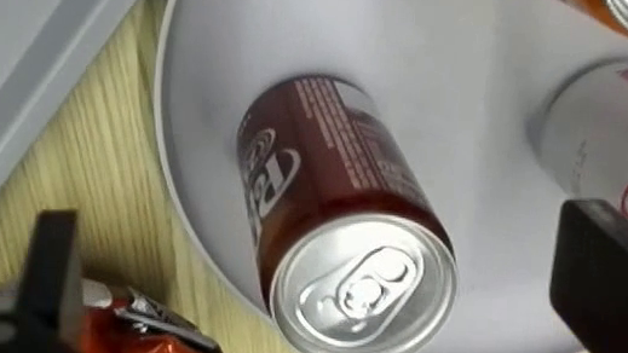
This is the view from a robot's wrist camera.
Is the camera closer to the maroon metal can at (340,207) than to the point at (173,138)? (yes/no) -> yes
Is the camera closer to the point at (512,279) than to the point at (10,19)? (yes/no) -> no
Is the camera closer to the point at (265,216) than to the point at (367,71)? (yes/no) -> yes
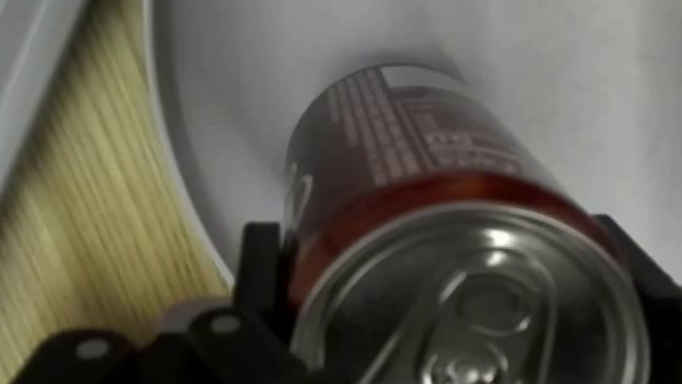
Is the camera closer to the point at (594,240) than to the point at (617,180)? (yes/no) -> yes
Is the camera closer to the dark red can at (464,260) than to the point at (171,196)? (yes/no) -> yes
